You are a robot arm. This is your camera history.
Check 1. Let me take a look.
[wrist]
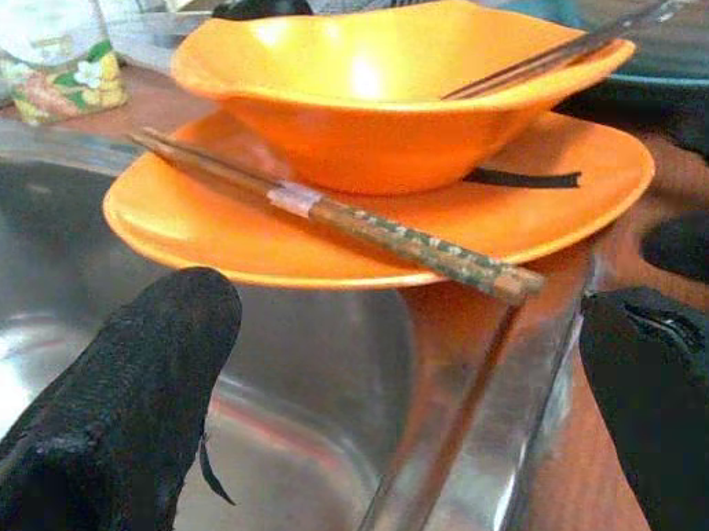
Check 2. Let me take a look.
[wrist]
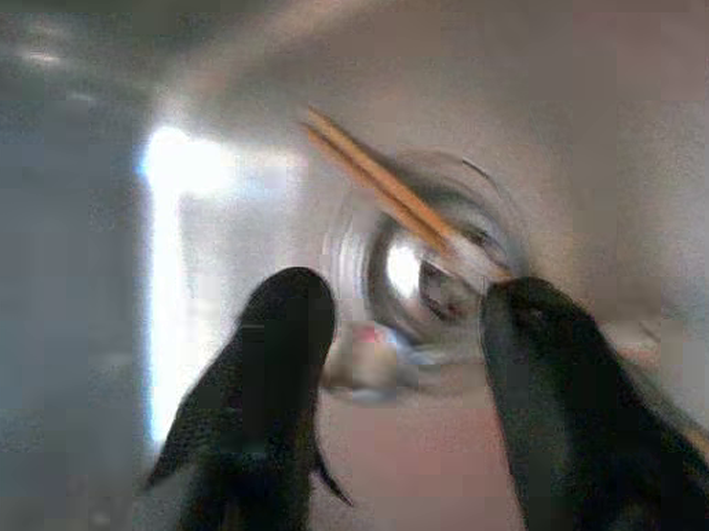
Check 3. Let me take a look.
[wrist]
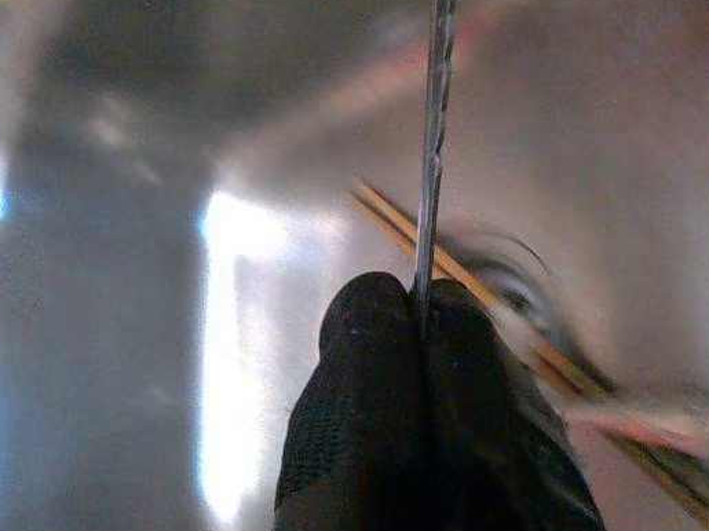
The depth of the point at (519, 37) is twenty-five centimetres.
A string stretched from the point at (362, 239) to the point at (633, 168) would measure fifteen centimetres.
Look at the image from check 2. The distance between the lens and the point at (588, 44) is twenty-one centimetres.
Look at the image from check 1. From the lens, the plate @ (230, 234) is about twenty-one centimetres away.
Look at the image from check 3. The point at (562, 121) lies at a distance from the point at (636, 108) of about three centimetres.
